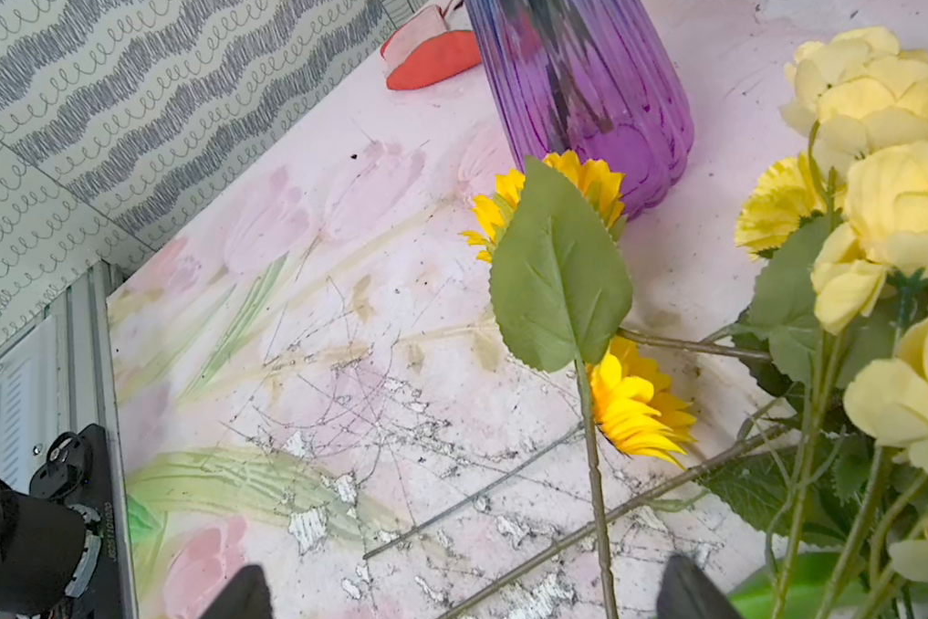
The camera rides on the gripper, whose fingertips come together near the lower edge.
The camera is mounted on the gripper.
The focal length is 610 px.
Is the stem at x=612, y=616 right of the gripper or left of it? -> Right
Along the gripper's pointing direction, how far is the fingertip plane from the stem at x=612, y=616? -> Approx. 8.8 cm
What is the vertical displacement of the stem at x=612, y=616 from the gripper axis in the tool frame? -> 13.4 cm down
